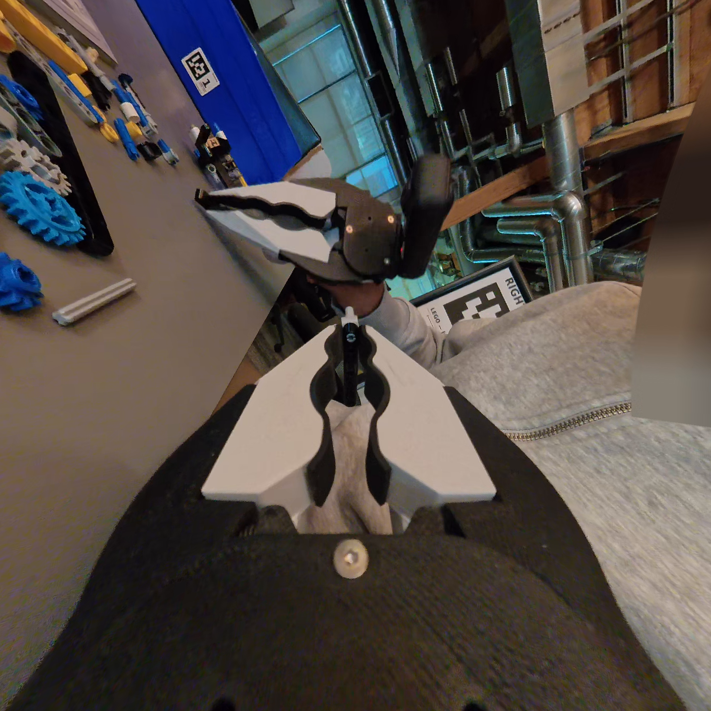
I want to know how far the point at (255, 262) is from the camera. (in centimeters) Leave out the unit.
32.5
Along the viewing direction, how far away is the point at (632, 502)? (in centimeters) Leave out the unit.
16.7
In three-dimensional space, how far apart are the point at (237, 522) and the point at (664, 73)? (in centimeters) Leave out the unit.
370.1
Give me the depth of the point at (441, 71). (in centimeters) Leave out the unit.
377.9
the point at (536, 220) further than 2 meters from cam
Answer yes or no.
yes
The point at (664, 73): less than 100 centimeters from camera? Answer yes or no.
no
